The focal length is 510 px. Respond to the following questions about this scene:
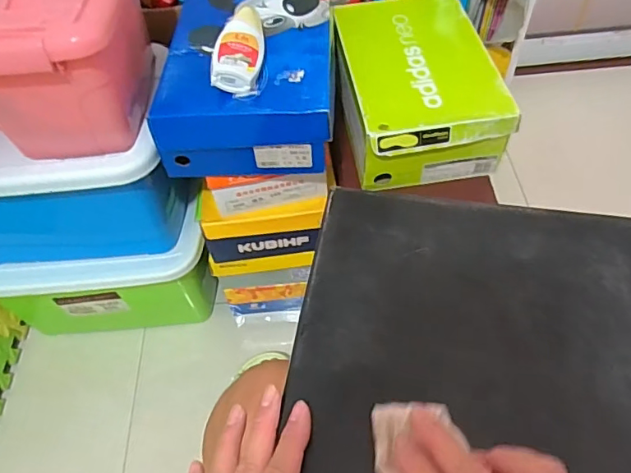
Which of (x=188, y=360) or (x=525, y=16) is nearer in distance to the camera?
(x=525, y=16)

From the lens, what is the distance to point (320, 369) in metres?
0.305

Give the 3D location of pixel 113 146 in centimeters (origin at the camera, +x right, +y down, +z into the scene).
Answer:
(-24.8, -11.0, 62.8)

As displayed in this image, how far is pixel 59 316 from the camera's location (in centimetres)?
98.4

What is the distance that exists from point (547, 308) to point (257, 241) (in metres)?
0.527

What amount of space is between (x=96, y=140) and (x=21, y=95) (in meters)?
0.089

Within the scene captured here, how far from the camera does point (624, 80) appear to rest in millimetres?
1611

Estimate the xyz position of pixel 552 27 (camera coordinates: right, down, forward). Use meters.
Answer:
(0.613, -0.540, 1.315)

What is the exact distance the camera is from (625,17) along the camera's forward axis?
1.394m

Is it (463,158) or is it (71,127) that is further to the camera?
(463,158)

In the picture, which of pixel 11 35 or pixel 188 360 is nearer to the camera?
pixel 11 35

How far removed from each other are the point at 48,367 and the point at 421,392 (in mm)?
892

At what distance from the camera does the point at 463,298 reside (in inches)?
12.69

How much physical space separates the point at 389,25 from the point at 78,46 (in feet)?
1.443

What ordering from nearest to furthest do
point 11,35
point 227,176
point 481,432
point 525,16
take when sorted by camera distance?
point 481,432 → point 11,35 → point 227,176 → point 525,16

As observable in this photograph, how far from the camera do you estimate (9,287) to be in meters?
0.827

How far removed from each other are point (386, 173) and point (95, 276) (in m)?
0.511

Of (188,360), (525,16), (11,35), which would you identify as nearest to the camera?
(11,35)

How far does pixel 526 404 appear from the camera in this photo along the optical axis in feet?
0.949

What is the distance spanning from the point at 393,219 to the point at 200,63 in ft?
1.330

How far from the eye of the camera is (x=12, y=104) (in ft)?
1.830

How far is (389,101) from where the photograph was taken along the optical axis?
2.153ft

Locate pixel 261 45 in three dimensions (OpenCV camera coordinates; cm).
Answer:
(-6.6, -23.3, 62.3)
